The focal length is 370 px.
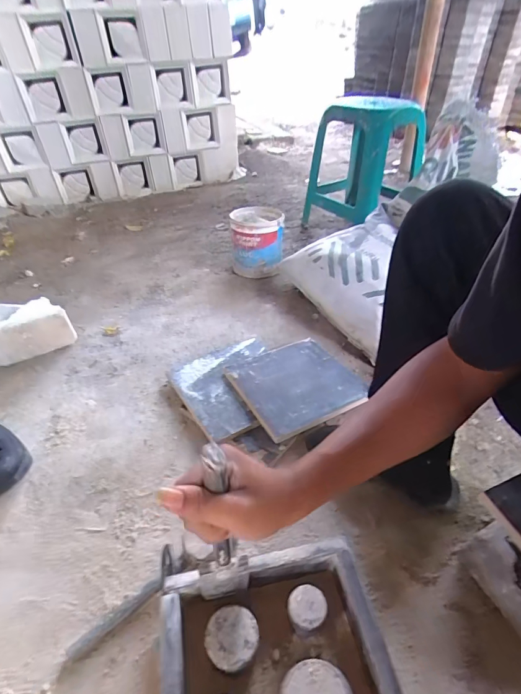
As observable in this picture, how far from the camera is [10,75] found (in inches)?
52.95

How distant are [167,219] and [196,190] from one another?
1.298 ft

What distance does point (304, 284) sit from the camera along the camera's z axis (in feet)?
3.327

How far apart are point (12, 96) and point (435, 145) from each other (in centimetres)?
154.9

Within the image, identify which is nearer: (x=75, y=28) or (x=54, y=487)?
(x=54, y=487)

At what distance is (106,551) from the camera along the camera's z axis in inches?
23.63

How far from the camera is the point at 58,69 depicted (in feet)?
4.513

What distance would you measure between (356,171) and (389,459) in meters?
1.537

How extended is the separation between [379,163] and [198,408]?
1.183 meters

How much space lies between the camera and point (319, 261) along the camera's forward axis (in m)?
1.006

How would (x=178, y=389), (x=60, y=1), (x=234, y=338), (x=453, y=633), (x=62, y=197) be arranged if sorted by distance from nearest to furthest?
(x=453, y=633) → (x=178, y=389) → (x=234, y=338) → (x=60, y=1) → (x=62, y=197)

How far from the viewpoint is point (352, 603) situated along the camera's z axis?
44.5 centimetres

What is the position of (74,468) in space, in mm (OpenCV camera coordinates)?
(-348, 228, 700)

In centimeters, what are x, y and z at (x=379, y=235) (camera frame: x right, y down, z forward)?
(31.1, -29.1, 97.8)

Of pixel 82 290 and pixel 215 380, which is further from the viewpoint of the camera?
pixel 82 290

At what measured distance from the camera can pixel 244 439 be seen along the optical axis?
73.4 cm

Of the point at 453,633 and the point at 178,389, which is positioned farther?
the point at 178,389

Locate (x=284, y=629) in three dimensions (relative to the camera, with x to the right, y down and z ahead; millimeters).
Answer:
(31, 352, 466)

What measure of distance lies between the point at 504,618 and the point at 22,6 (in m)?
1.951

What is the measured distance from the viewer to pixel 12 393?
83.1cm

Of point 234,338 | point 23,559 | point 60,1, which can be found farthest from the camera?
point 60,1

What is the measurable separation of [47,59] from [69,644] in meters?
1.696

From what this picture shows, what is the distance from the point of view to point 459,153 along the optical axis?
0.896 meters
